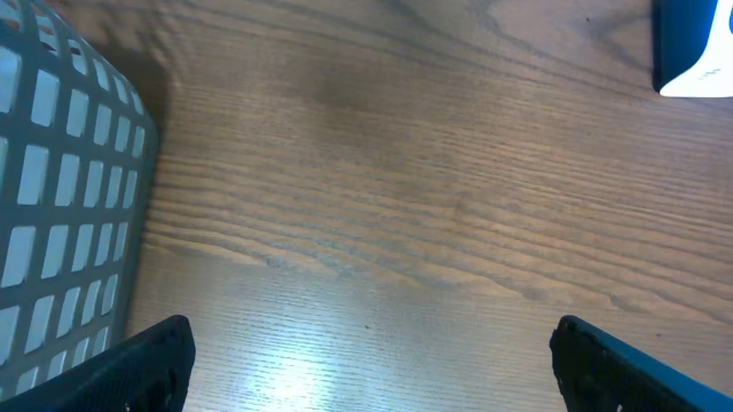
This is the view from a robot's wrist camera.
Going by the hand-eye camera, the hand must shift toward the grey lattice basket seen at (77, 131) up.
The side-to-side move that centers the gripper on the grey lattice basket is 149 mm left.
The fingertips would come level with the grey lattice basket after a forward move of 115 mm.
